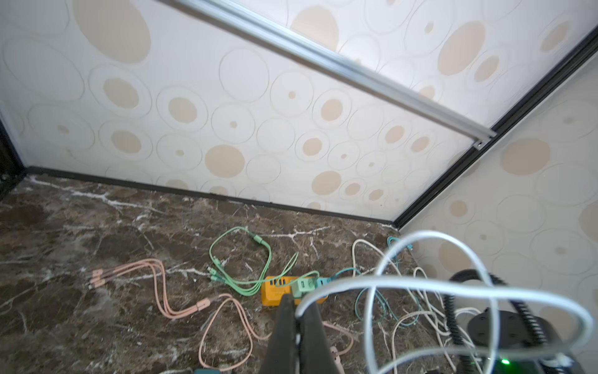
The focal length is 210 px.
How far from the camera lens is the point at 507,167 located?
0.639 m

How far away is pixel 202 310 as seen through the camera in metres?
0.410

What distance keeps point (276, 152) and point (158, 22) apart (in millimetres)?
345

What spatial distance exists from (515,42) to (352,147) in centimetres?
43.4

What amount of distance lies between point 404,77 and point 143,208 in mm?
697

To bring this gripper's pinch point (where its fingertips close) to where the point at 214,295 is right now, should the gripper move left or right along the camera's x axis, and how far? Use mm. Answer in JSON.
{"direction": "left", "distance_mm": 170}

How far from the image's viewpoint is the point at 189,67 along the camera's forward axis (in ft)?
1.372

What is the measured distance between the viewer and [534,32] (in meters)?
0.490

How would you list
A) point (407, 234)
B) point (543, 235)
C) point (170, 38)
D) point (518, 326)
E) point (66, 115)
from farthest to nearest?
point (407, 234)
point (543, 235)
point (66, 115)
point (170, 38)
point (518, 326)

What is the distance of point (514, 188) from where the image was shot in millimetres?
617

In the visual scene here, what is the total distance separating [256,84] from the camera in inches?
18.25

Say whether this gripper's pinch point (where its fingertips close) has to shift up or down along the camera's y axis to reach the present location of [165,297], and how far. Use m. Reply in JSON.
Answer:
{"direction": "down", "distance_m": 0.145}

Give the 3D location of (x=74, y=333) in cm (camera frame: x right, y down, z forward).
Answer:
(-34.3, 21.2, 32.2)

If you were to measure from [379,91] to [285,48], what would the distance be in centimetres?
23.7

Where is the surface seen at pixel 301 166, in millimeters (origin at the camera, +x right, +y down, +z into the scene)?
(16, -61, 648)

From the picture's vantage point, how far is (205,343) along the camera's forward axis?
0.378 meters

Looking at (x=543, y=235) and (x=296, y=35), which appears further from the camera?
(x=543, y=235)

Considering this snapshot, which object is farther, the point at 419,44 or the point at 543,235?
the point at 543,235

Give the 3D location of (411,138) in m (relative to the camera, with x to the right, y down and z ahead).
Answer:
(0.358, -0.141, 0.646)

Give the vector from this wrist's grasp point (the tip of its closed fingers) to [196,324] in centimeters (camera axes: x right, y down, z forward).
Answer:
(-18.6, 18.9, 29.6)

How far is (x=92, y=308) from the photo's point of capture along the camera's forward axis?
34.9 centimetres

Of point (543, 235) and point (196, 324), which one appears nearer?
point (196, 324)

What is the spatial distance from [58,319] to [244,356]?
301 mm

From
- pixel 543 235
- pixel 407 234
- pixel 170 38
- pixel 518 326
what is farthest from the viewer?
pixel 407 234

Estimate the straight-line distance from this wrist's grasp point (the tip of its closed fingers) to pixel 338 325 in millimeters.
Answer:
489

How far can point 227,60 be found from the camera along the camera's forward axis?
422 mm

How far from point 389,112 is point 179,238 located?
61.5 cm
